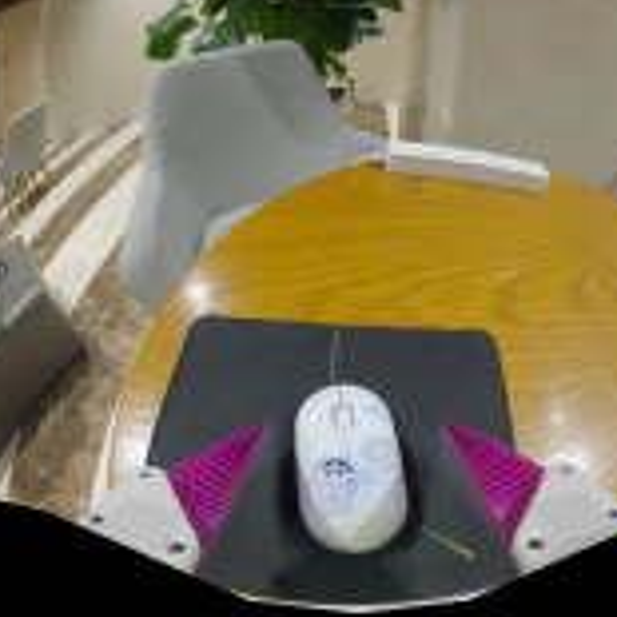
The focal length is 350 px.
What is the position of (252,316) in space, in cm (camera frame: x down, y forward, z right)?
(0.7, 28.2, -4.6)

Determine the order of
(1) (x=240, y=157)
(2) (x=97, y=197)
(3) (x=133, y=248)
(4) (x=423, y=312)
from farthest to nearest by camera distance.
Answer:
(2) (x=97, y=197)
(1) (x=240, y=157)
(3) (x=133, y=248)
(4) (x=423, y=312)

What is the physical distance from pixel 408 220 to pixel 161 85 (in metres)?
0.801

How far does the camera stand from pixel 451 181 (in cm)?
41.1

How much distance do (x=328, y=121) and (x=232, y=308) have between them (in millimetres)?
819

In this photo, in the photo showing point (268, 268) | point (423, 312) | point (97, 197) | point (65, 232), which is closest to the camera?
point (423, 312)

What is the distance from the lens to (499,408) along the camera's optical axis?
20.7cm

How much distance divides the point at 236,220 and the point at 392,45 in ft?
9.649

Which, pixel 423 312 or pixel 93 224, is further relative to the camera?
pixel 93 224

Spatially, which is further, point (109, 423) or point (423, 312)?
point (109, 423)

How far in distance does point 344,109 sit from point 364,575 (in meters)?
1.912

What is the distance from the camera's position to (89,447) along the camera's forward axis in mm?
959

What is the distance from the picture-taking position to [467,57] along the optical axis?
61.0 centimetres

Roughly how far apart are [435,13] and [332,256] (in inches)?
41.87

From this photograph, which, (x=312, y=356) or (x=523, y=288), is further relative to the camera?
(x=523, y=288)

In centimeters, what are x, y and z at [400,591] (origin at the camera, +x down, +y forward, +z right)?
(15.9, 13.9, 4.3)

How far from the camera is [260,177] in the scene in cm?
94.2

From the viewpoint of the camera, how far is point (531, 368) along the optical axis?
0.742 feet

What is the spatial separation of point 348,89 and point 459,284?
162.4 centimetres

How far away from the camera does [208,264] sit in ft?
1.076

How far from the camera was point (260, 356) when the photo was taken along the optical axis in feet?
0.833

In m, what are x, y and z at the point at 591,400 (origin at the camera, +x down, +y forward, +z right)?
(0.075, 0.198, 0.216)

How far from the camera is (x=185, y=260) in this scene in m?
0.705
